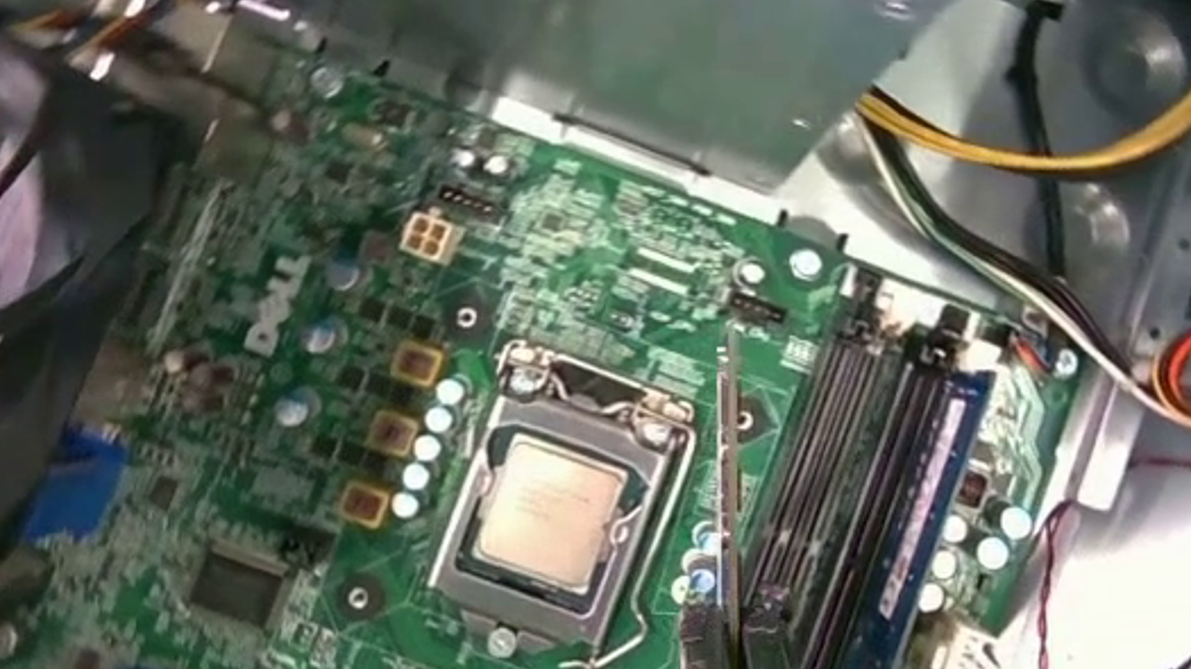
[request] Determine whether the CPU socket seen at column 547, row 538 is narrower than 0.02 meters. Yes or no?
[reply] No.
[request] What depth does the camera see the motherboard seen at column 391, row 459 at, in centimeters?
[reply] 22.5 centimeters.
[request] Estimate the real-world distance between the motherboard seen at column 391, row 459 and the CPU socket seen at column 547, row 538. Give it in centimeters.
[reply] 4.4 centimeters.
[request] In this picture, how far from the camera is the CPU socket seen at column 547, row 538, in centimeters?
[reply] 22.1 centimeters.
